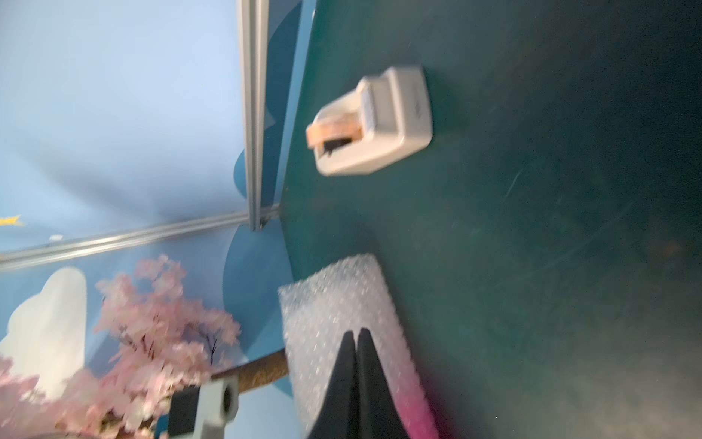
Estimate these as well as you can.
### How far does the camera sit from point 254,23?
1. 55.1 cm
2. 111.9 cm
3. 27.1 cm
3.

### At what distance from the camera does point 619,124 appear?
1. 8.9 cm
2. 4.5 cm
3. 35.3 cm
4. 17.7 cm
1.

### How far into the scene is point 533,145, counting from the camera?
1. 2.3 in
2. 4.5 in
2.

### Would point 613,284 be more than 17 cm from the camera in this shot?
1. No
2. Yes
1.

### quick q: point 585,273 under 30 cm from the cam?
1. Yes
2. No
1.

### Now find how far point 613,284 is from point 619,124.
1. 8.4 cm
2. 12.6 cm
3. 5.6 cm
3.

